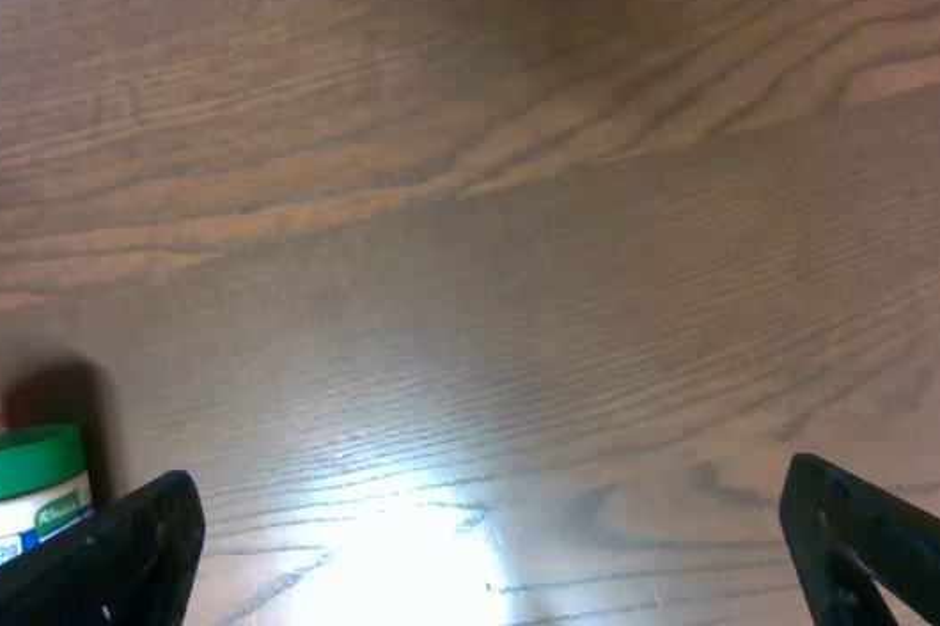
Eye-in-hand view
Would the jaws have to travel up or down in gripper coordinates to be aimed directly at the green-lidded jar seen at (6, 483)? Down.
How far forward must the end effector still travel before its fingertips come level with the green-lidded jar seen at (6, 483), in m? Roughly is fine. Approximately 0.14 meters.
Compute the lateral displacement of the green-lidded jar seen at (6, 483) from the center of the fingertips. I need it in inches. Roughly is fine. Left 9 inches.
